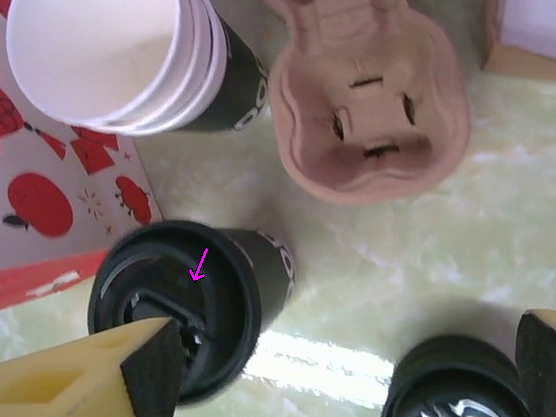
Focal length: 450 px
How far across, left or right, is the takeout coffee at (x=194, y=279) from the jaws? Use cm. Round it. 7 centimeters left.
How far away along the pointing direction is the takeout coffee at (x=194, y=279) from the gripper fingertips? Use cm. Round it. 9 centimeters.
